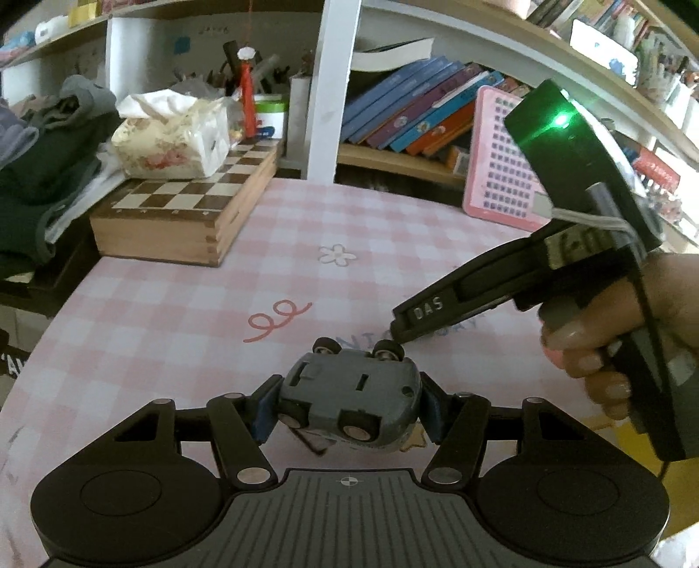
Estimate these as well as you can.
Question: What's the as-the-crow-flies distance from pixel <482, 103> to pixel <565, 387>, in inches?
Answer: 16.3 in

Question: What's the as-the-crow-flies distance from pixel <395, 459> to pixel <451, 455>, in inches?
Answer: 4.9 in

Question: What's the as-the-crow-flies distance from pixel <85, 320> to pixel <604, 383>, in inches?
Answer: 13.8 in

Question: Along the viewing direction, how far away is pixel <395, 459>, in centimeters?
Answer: 17.6 cm

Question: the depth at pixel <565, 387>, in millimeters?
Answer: 235 mm

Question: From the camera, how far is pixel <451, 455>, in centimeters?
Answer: 6.6 cm

